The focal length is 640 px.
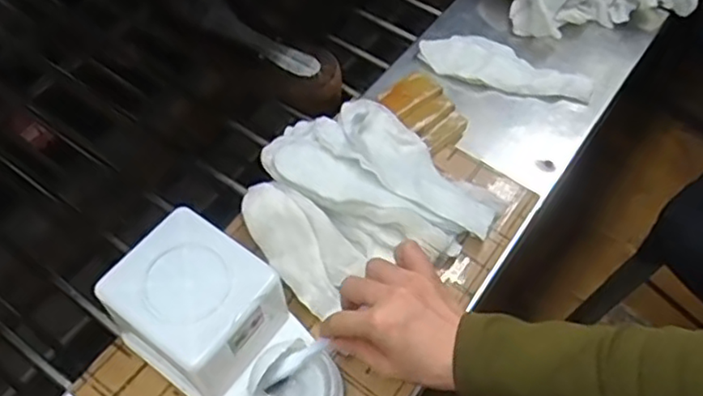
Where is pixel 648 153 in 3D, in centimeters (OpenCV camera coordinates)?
(81.5, -12.2, 173.1)

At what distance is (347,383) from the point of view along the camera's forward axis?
1.782 ft

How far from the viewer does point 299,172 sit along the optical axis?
58.8 centimetres

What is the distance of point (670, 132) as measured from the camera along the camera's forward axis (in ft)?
5.722

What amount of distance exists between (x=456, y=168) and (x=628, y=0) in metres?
0.336

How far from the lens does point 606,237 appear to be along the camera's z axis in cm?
163.0

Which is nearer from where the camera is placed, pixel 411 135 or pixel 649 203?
pixel 411 135

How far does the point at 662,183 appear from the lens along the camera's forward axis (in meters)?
1.694

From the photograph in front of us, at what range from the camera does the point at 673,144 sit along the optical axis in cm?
173.1

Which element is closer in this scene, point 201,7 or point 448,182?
point 448,182

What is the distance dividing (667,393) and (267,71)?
0.554 m

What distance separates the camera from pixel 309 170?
59.0cm

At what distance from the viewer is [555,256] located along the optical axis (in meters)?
1.585

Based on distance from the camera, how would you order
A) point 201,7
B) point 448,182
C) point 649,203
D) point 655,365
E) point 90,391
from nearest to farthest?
point 655,365
point 90,391
point 448,182
point 201,7
point 649,203

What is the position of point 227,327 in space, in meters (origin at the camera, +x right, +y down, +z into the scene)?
(-0.089, 0.093, 0.463)

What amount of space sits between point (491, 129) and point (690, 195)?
417 mm

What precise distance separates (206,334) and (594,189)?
1473 mm

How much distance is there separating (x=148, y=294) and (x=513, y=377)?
26.7 cm

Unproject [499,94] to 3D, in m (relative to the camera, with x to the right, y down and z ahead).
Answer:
(0.173, -0.121, 0.740)

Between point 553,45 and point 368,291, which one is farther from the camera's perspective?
point 553,45

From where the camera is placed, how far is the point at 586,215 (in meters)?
1.668

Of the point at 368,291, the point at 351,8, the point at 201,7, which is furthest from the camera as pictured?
the point at 351,8

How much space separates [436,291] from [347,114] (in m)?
0.240
